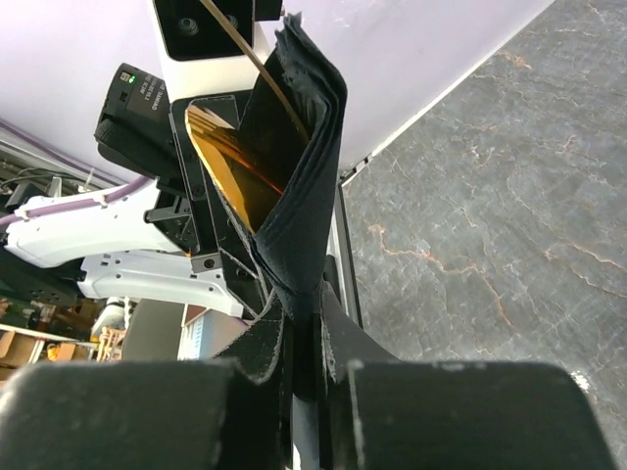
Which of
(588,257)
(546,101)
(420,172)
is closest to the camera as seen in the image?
(588,257)

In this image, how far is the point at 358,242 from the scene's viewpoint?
59.5 cm

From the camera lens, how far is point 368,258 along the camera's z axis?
1.837 feet

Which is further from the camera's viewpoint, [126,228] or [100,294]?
[100,294]

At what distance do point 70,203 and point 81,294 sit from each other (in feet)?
0.434

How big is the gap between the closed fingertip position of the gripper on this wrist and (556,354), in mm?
290

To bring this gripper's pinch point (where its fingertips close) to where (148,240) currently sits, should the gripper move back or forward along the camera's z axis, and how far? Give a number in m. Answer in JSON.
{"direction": "forward", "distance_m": 0.201}

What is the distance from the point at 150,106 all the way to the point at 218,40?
0.292 feet

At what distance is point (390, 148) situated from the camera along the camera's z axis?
2.045 ft

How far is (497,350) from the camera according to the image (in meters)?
0.368

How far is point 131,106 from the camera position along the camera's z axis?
0.243 meters

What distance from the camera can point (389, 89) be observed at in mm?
636

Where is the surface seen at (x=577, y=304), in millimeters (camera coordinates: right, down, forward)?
(231, 59, 330)

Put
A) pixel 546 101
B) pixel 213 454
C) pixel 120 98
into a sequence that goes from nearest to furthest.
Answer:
pixel 213 454 < pixel 120 98 < pixel 546 101

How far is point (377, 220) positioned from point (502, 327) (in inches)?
9.89

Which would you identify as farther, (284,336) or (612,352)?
(612,352)

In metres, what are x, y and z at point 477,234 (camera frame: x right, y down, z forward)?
(0.189, -0.002, 0.434)

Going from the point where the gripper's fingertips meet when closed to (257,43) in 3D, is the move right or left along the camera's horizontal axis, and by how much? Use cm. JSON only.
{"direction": "left", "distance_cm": 2.5}

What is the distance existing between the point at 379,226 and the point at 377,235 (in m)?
0.014

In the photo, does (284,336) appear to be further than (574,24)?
No

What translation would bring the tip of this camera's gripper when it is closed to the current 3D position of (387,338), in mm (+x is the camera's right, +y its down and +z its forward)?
(97, 107, 329)

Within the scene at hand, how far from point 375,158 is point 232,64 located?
474 millimetres

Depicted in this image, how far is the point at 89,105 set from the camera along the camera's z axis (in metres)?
0.613

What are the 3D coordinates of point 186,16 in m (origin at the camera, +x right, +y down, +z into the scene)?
(-0.056, -0.098, 0.169)

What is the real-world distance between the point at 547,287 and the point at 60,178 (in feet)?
2.532

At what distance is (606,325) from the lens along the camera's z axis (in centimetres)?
30.8

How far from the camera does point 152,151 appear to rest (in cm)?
26.4
